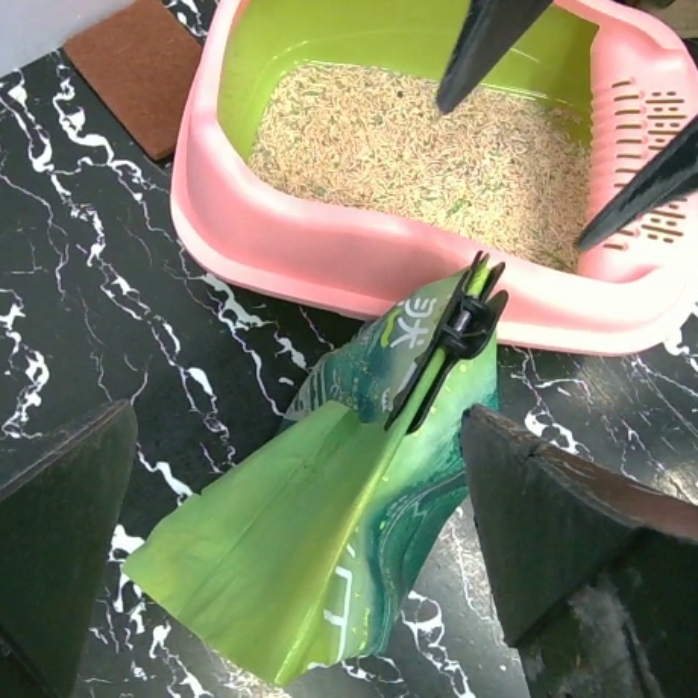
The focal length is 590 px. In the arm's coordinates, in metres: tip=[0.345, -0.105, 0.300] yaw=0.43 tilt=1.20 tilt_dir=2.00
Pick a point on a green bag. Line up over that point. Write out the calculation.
Green bag: pixel (287, 565)
Spot straight below the gripper: (296, 472)
Error right in the picture: about -0.002 m
Error up in the picture: about -0.039 m
Picture right, in the arm's axes = (cos(yaw), sin(yaw)) = (cos(0.43), sin(0.43)) = (0.909, 0.417)
Picture up, in the arm's axes = (-sin(yaw), cos(yaw)) = (-0.417, 0.909)
Move = error right * picture right + error up * picture up = -0.002 * (0.909, 0.417) + (-0.039) * (-0.417, 0.909) = (0.014, -0.036) m
Goal = tip + move = (0.345, -0.105) + (0.014, -0.036) = (0.359, -0.141) m
Length of the move = sqrt(0.014^2 + (-0.036)^2) = 0.039 m
Already lined up (within 0.02 m)? 0.039 >= 0.02, so no
